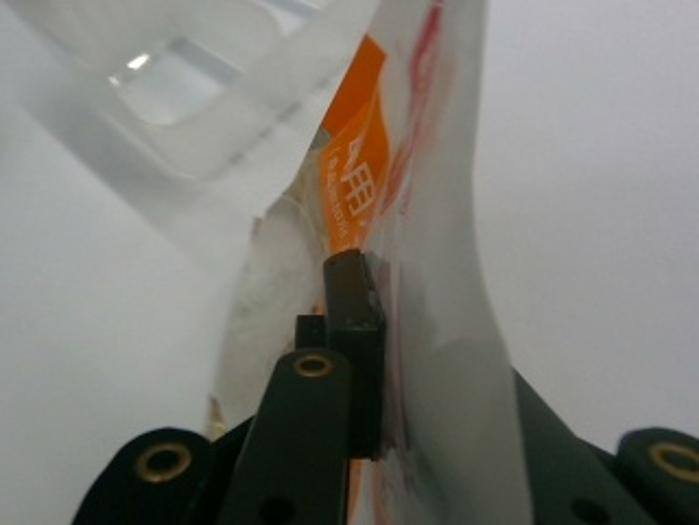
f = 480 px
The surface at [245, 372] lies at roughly 21.3 centimeters from the camera.
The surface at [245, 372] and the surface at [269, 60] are 16.2 centimeters apart.
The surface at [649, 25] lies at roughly 28.2 centimeters from the camera.
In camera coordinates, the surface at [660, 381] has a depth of 19.2 centimeters.
